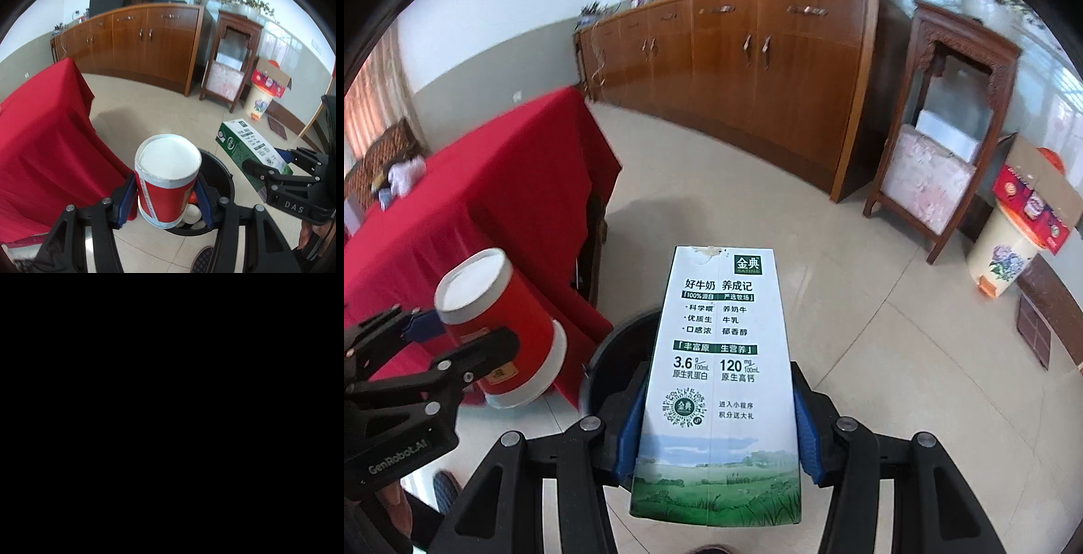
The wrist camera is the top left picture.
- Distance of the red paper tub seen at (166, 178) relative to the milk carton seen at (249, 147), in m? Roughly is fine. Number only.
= 0.12
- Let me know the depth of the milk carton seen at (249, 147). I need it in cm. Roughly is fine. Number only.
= 14
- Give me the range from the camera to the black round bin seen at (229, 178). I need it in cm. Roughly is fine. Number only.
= 31
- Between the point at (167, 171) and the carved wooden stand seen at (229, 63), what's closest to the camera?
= point at (167, 171)
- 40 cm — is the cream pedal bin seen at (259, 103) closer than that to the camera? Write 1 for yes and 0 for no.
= 0
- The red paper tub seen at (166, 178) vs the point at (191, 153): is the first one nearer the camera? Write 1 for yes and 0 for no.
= 1
